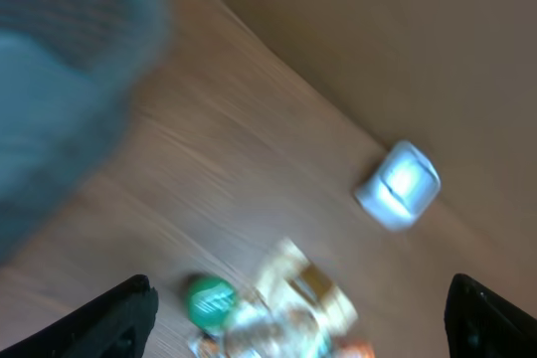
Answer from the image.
left/right shift for the green-lidded jar located at [211, 293] (inches; count right as positive)	-4
approach-axis distance from the jaw tips to the green-lidded jar located at [211, 293] (inches)	10
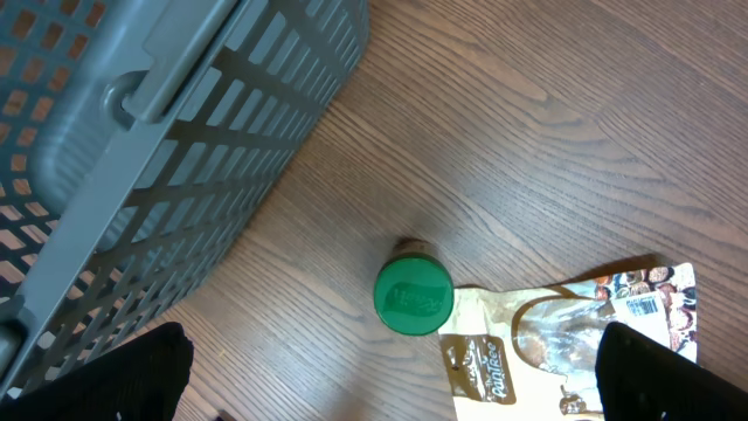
left/right shift for the grey slatted basket located at [167, 94] (inches; use signs: + is right)	-3
approach-axis distance from the jaw tips to the grey slatted basket located at [167, 94] (inches)	3
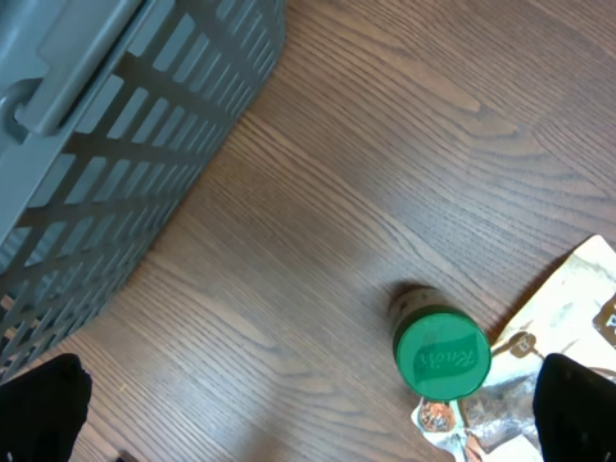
left/right shift for the grey slatted basket located at [63, 104] (inches; count right as positive)	-3
approach-axis distance from the jaw tips to the grey slatted basket located at [63, 104] (inches)	3
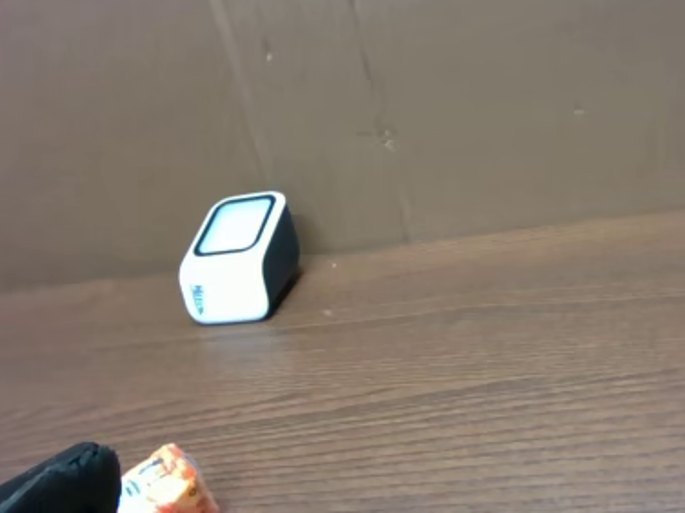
left/right shift for the orange packet located at [168, 508] (inches; positive means right)	-5
approach-axis distance from the jaw tips to the orange packet located at [168, 508] (inches)	6
